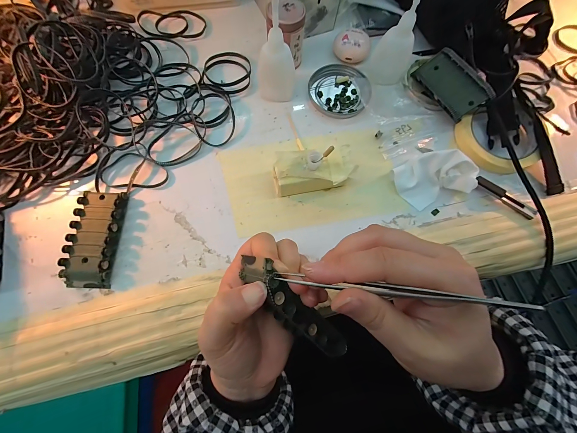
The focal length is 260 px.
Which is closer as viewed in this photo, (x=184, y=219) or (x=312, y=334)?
(x=312, y=334)

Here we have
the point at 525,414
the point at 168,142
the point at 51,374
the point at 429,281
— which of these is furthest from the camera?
the point at 168,142

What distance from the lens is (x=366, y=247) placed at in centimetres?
14.7

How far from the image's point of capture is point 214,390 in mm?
195

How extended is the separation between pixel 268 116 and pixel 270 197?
0.11m

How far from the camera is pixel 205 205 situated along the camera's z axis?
283 mm

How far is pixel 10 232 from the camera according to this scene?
269 millimetres

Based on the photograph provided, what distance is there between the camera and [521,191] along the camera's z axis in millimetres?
287

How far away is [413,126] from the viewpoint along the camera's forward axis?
1.003 feet

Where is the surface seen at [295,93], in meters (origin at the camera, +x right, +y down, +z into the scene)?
(0.009, -0.158, 0.328)

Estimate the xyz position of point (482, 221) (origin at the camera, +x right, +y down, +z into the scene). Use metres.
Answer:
(0.212, 0.006, 0.280)

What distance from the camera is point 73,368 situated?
0.748 feet

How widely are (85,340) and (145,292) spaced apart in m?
0.06

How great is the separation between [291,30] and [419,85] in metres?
0.18

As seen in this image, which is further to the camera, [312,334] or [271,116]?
[271,116]

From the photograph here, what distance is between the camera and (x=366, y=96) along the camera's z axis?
32.7 centimetres

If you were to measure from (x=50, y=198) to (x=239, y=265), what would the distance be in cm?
24.7

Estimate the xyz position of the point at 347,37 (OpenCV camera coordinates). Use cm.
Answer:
(7.7, -23.2, 33.2)

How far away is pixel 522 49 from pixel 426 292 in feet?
1.44

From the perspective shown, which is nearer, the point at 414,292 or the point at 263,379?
the point at 414,292

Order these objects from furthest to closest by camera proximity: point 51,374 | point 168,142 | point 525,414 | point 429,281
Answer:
point 168,142, point 51,374, point 525,414, point 429,281

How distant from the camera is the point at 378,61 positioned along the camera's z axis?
0.31 metres

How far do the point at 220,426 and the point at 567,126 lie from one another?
51.0cm
